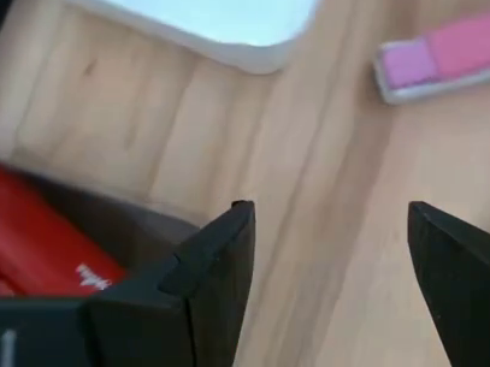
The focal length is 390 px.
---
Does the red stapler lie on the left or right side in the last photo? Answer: left
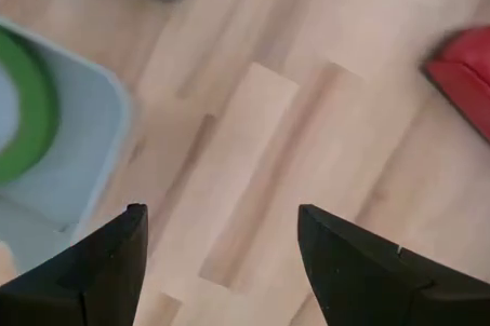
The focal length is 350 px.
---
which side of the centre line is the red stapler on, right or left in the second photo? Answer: right
